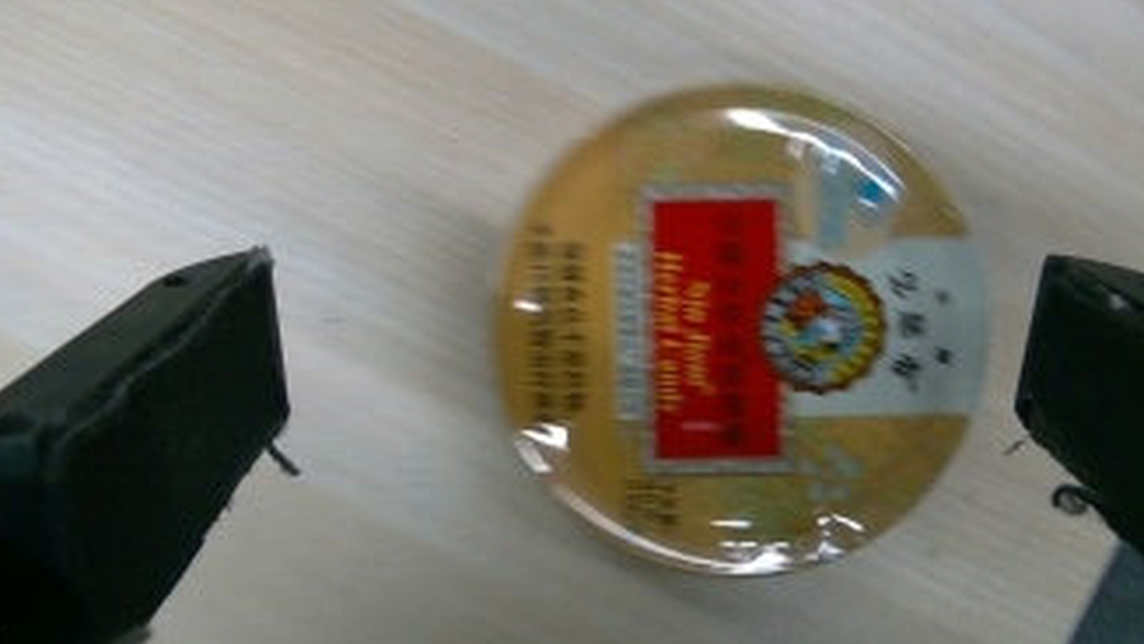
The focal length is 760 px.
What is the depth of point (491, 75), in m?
0.129
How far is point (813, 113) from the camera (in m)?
0.104
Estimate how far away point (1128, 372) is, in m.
0.074
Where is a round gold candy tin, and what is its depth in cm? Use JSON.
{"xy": [739, 306], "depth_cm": 10.4}
